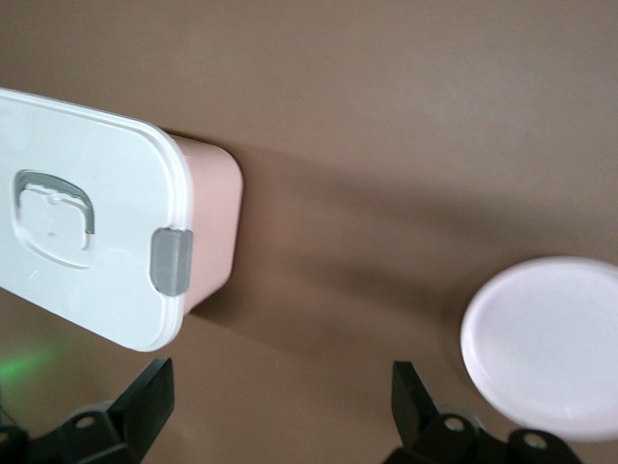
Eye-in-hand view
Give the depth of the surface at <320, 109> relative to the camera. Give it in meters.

about 0.421 meters

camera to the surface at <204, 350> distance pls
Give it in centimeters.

about 56.4 centimeters

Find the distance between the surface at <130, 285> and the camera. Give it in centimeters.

about 37.4 centimeters

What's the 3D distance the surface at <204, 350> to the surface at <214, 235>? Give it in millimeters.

about 228 millimeters

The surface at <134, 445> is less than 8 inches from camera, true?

yes

